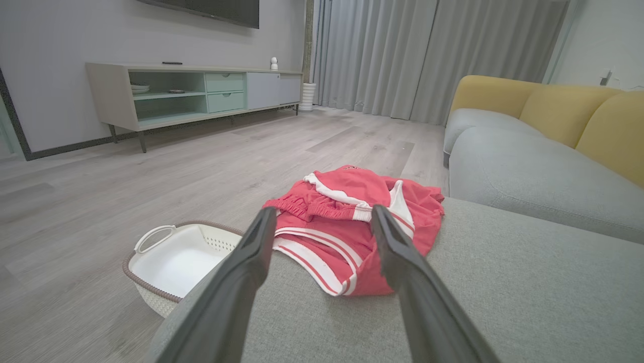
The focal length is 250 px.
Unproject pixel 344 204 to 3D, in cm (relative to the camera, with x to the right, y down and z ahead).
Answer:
(3.0, 1.6, 32.1)

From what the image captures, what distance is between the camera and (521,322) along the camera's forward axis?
23.0cm

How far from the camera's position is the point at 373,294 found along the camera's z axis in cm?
24.5

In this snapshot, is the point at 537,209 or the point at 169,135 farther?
the point at 169,135

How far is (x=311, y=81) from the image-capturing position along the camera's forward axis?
403.4 centimetres

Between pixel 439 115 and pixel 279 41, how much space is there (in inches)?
94.88

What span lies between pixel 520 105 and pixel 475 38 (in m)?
1.30

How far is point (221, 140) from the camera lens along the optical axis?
75.56 inches

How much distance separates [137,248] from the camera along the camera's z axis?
580mm

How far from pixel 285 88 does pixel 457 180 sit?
88.79 inches

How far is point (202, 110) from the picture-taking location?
1.90 m

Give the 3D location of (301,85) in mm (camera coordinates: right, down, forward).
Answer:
(-248, -1321, 3046)

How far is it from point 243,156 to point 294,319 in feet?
5.10

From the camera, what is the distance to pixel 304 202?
37.4 cm

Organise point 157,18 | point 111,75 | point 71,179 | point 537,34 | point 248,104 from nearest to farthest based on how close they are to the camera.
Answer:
point 71,179, point 111,75, point 157,18, point 248,104, point 537,34

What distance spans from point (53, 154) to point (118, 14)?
969 mm

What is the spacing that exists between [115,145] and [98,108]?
0.25 meters

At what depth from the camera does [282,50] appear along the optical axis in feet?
10.12

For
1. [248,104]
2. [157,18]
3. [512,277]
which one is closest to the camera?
[512,277]

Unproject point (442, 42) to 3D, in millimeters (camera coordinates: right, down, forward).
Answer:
(1603, -1982, 3184)

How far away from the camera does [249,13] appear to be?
2.34 meters

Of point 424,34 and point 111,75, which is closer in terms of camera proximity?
point 111,75

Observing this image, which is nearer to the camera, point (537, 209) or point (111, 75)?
point (537, 209)
